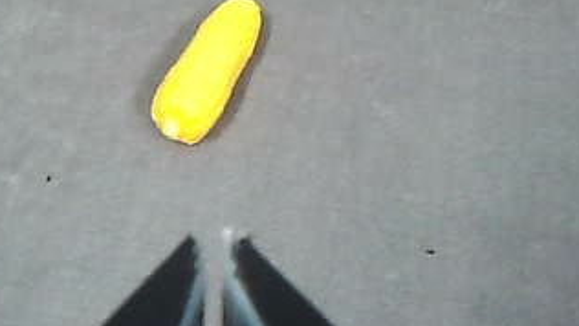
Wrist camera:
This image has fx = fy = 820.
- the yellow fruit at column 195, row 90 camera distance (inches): 21
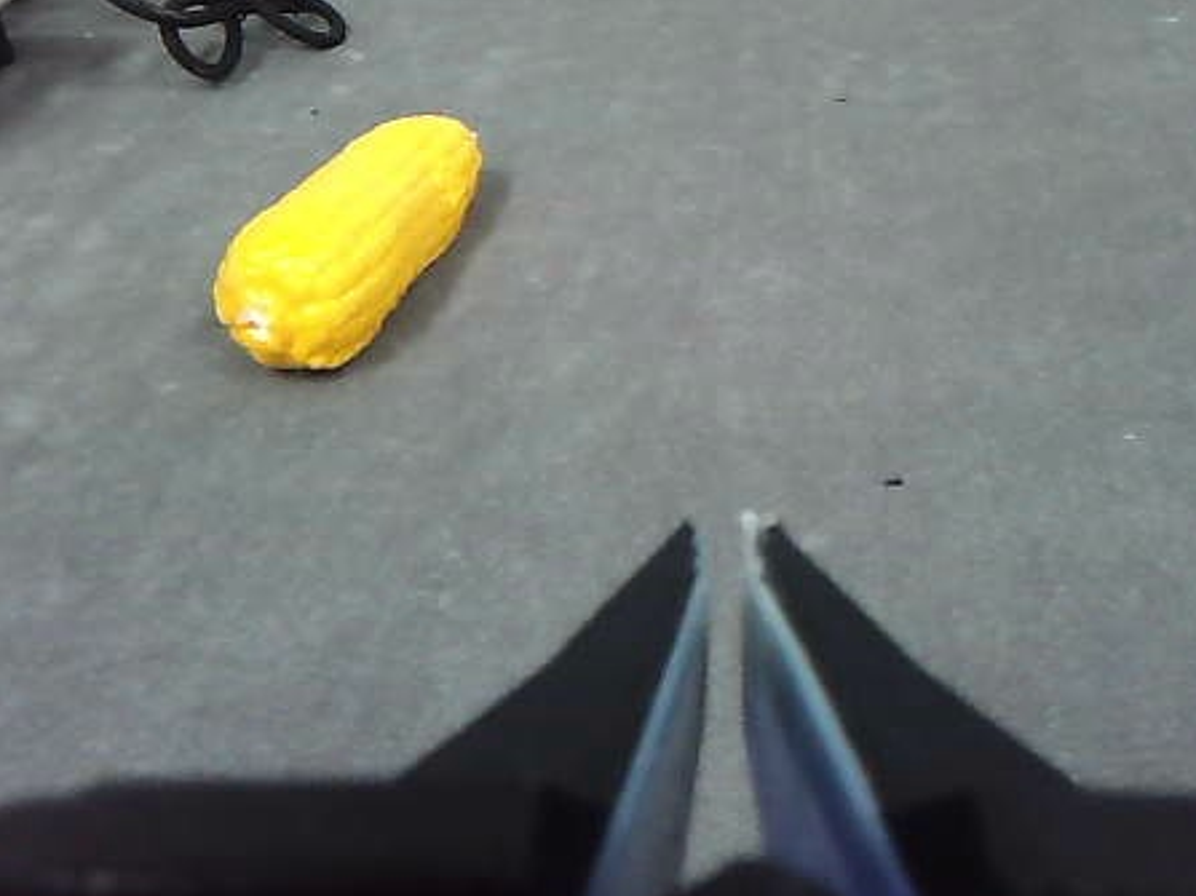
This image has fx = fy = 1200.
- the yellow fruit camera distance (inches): 14
